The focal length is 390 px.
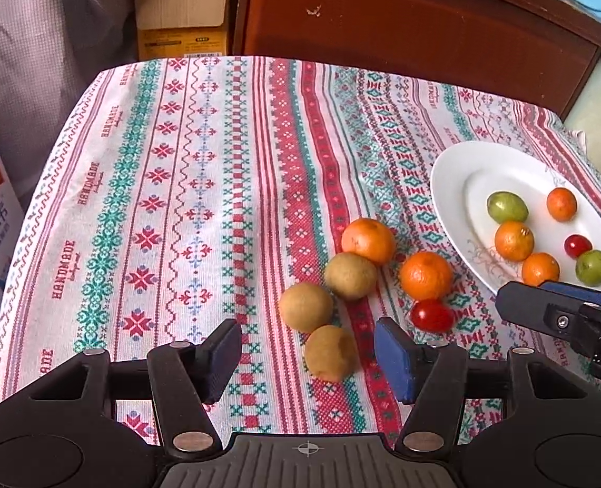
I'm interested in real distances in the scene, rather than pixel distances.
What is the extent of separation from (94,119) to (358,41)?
0.27 m

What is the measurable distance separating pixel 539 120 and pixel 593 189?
121 mm

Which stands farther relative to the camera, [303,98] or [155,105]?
[303,98]

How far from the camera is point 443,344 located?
8.64 inches

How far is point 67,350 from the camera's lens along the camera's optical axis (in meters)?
0.17

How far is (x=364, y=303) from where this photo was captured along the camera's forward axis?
0.23 meters

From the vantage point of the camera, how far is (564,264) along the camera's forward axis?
27.4cm

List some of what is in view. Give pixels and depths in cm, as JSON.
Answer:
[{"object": "smooth white plate", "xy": [454, 180], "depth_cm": 30.2}, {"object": "woven tabletop", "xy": [182, 195], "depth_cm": 25.6}]

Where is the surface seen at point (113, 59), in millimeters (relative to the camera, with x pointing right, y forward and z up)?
(-262, 459, 253)

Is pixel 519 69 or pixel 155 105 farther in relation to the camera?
pixel 519 69

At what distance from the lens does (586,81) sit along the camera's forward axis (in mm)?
408

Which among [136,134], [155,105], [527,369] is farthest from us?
[155,105]

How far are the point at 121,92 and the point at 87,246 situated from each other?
168 millimetres

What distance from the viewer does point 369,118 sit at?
0.35 meters

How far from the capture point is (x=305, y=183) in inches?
10.90

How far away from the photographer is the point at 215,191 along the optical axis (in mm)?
263

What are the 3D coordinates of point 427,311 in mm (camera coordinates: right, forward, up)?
(73, 216, -39)

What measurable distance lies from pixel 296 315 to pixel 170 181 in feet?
0.44
